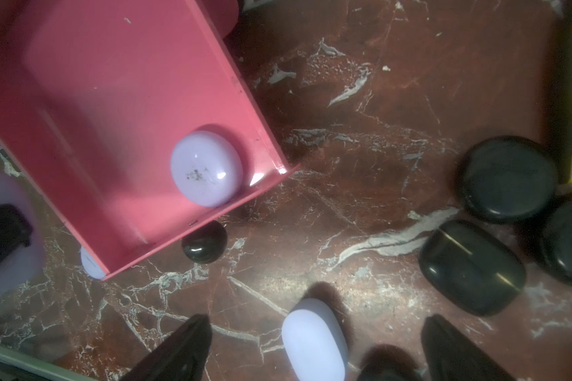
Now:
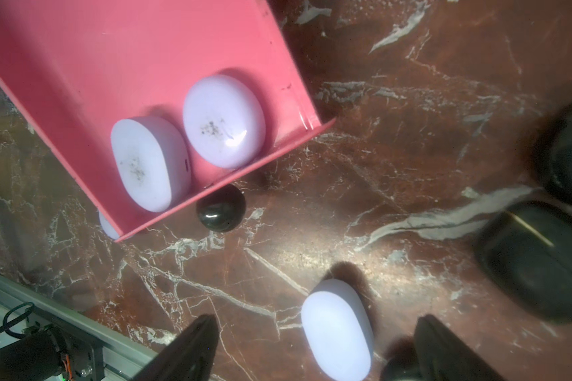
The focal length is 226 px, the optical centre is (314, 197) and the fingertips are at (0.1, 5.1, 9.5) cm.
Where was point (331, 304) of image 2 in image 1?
[308, 321]
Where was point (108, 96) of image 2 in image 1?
[99, 147]
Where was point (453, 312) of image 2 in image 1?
[412, 318]
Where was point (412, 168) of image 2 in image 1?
[368, 197]
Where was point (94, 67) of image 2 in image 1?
[88, 123]
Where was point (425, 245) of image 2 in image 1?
[384, 261]
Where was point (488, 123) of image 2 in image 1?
[421, 160]
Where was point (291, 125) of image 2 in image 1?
[265, 169]
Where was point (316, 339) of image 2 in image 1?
[296, 357]
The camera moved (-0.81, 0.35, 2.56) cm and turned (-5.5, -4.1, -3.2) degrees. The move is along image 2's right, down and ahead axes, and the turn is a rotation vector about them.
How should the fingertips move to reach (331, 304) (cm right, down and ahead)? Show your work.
Same point in image 1: (308, 321)
Lens distortion: small
Corrected for the turn = (308, 321) rotated by (5.5, 4.1, 3.2) degrees = (318, 294)
Parallax in x = 318 - 331 = -13 px
Pixels from centre = 318 - 314 = 4 px
Depth = (focal length * move right - pixels from centre * move ahead) / parallax = (226 * (-0.81) - 4 * 2.56) / (-13) = (-183.06 - 10.24) / (-13) = -193.3 / (-13) = 14.9 cm
Right of the camera ≈ 1.2 cm
Down from the camera ≈ 6.5 cm
From the fingertips = (right, down, depth) - fingertips = (1.2, 6.5, 14.9) - (0.1, 5.1, 9.5) = (1.1, 1.4, 5.4) cm
Between the fingers? no
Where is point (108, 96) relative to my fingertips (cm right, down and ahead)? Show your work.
Same point in image 1: (99, 147)
Lens distortion: small, but non-square pixels can throw off triangulation
Depth ≈ 15.6 cm
Right of the camera ≈ -14.3 cm
Down from the camera ≈ -6.5 cm
From the fingertips = (right, down, depth) - fingertips = (-14.3, -6.5, 15.6) - (0.1, 5.1, 9.5) = (-14.4, -11.6, 6.1) cm
Between the fingers? no
